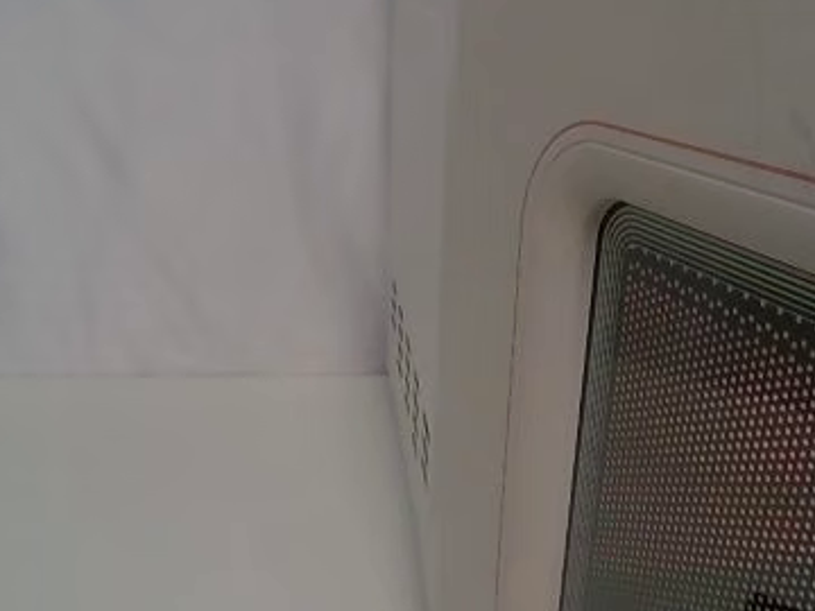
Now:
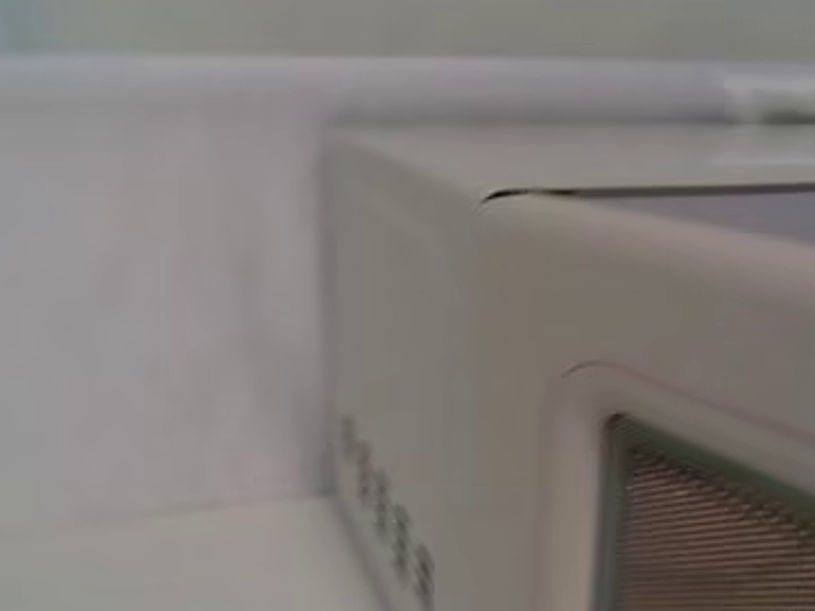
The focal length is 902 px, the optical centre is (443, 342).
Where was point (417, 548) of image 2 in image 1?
[423, 414]
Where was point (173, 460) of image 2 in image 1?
[219, 320]
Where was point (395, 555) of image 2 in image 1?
[413, 427]
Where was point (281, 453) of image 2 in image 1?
[335, 324]
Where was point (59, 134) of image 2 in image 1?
out of view
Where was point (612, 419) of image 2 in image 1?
[605, 214]
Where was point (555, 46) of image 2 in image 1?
out of view
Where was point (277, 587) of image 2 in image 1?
[302, 459]
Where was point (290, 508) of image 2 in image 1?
[341, 384]
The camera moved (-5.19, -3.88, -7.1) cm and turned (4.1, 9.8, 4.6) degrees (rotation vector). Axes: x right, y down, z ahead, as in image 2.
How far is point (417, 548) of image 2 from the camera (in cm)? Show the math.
In image 1: (423, 414)
Lens distortion: small
With the camera's turn undone = (423, 414) rotated by (-4.1, -9.8, -4.6) degrees = (274, 489)
Shift in x = 274 - 417 = -143 px
Pixels from centre = 274 - 443 = -169 px
Depth = (focal length * move right - pixels from centre * move ahead) / shift = (902 * (-5.19) - (-169) * (-7.1)) / (-143) = (-4681.38 - 1199.9) / (-143) = -5881.28 / (-143) = 41.1 cm
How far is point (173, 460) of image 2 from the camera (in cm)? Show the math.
In image 1: (219, 320)
Lens distortion: small
With the camera's turn undone = (219, 320) rotated by (-4.1, -9.8, -4.6) degrees = (47, 411)
Shift in x = 47 - 173 = -126 px
Pixels from centre = 47 - 443 = -396 px
Depth = (focal length * move right - pixels from centre * move ahead) / shift = (902 * (-5.19) - (-396) * (-7.1)) / (-126) = (-4681.38 - 2811.6) / (-126) = -7492.98 / (-126) = 59.5 cm
